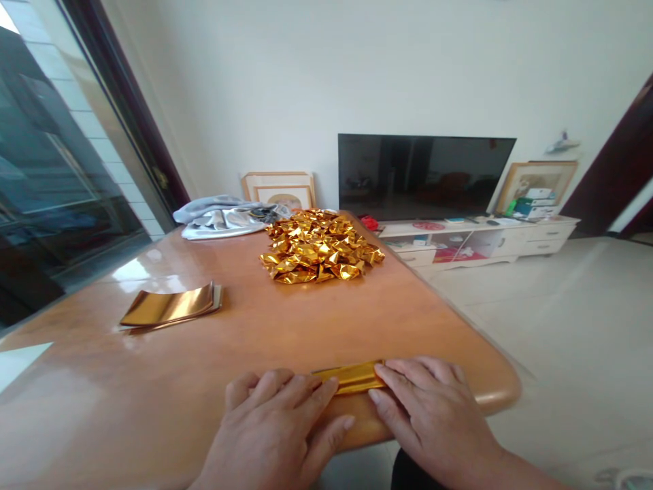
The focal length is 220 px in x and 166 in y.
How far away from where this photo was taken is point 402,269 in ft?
1.899

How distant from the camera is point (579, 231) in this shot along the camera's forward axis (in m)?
1.907

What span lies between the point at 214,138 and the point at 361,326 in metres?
1.810

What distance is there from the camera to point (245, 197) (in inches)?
65.48

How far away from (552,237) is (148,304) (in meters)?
2.794

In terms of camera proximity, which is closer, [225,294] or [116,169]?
[225,294]

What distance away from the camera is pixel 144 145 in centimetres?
118.1

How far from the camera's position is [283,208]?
1.238m

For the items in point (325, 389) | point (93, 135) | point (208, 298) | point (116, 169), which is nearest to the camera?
point (325, 389)

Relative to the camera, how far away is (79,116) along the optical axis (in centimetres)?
111.7

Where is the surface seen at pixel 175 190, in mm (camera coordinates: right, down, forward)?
(-856, -410, 1347)

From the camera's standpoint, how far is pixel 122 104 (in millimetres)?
1100

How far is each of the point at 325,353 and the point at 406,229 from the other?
1488 mm

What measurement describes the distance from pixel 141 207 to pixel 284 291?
146.5cm

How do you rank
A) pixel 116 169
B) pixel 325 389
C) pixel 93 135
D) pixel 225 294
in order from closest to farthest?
1. pixel 325 389
2. pixel 225 294
3. pixel 93 135
4. pixel 116 169

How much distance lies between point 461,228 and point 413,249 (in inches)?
16.50

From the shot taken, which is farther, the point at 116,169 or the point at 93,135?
the point at 116,169

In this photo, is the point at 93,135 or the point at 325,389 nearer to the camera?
the point at 325,389

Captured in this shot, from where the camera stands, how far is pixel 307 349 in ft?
1.091

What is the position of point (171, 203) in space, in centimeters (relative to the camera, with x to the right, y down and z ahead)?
(-89.3, -31.8, 137.0)

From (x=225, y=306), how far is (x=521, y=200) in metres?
2.449

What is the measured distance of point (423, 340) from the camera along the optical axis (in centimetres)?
33.4

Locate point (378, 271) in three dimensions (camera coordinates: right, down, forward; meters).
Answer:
(0.143, 0.095, 0.570)
